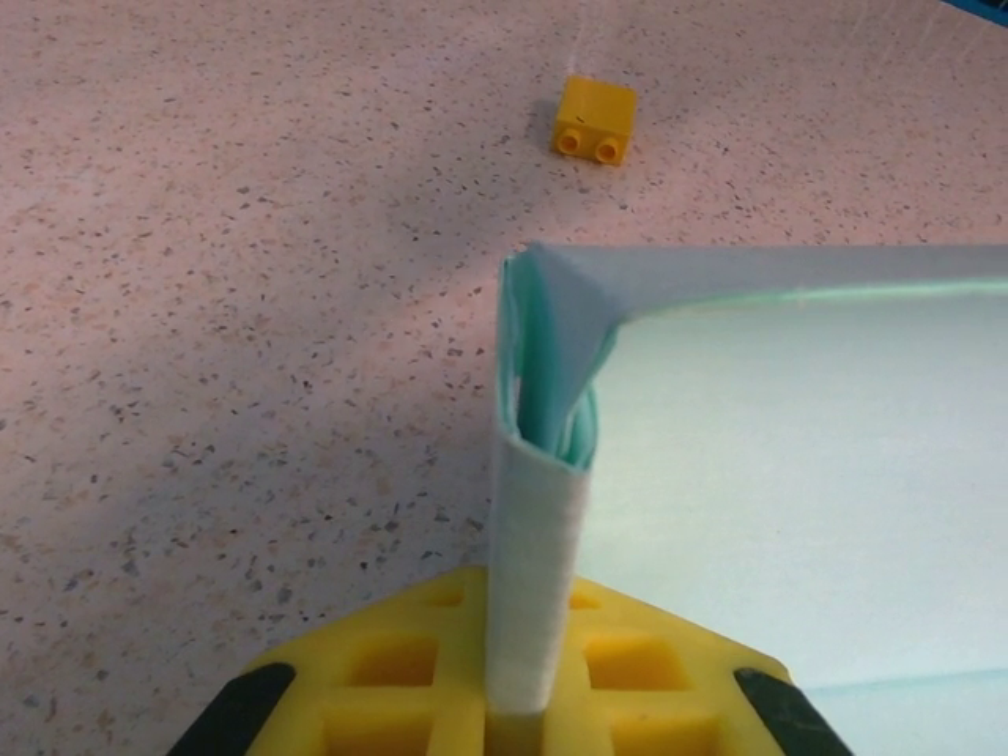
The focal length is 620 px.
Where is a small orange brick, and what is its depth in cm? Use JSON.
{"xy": [596, 122], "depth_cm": 25.2}
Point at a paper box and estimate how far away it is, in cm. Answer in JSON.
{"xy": [533, 520], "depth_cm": 4.6}
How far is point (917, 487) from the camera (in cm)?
10.0
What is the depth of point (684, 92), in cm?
30.9
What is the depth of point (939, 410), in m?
0.09
